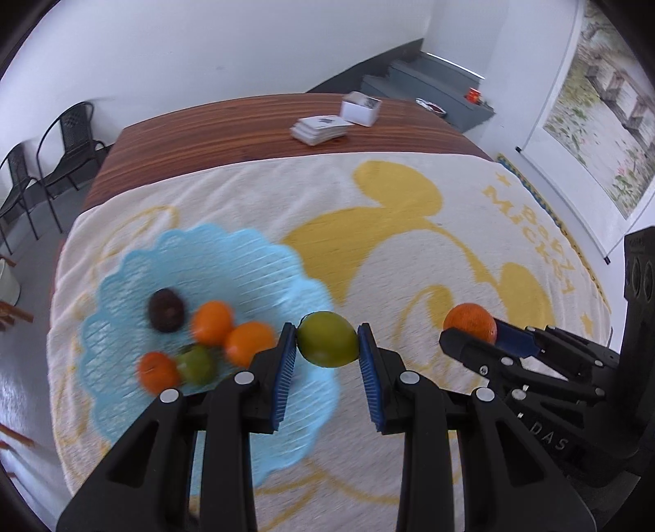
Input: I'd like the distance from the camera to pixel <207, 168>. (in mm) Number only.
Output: 349
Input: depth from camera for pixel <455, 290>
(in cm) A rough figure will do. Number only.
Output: 27
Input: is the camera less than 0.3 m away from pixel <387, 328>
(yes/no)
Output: yes
